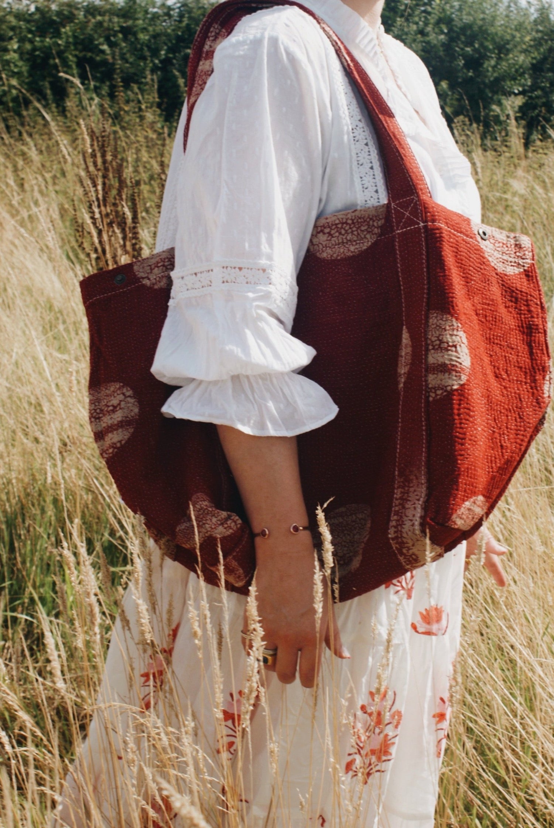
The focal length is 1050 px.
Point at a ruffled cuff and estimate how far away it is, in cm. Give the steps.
Position in the image: (254, 404)
Opposite edges: (166, 401), (337, 409)
Span in the image = sqrt((337 - 166)**2 + (409 - 401)**2) = 171 px
Real span ~ 17.7 cm
Distance = focal length * real span / span in the image = 1050 * 17.7 / 171 = 108.7 cm
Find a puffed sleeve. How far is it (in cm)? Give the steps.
Position in the image: (248, 238)
Opposite edges: (231, 424), (267, 13)
Span in the image = sqrt((267 - 231)**2 + (424 - 13)**2) = 413 px
Real span ~ 42.3 cm
Distance = focal length * real span / span in the image = 1050 * 42.3 / 413 = 107.5 cm
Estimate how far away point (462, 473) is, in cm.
107.0
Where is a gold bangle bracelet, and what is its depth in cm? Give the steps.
Position in the image: (291, 529)
Opposite edges: (252, 534), (309, 527)
Span in the image = sqrt((309 - 252)**2 + (534 - 527)**2) = 57 px
Real span ~ 5.9 cm
Distance = focal length * real span / span in the image = 1050 * 5.9 / 57 = 108.7 cm
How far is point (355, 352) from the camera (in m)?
1.129
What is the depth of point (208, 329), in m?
1.065
